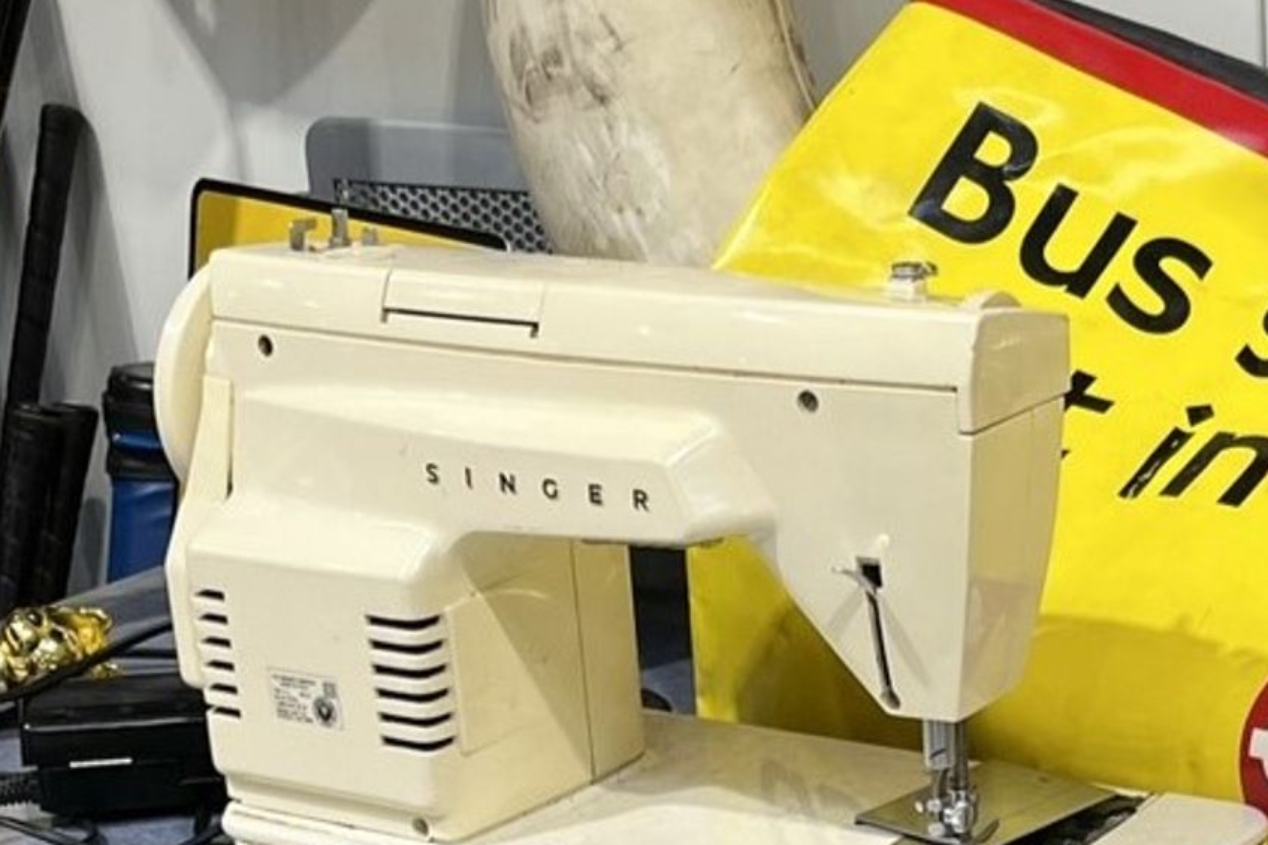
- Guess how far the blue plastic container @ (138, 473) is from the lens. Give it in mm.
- About 1886 mm.
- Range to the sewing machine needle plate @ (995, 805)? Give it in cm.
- It's roughly 131.2 cm from the lens.
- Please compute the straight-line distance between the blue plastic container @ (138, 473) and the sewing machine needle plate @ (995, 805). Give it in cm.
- Approximately 73.2 cm.
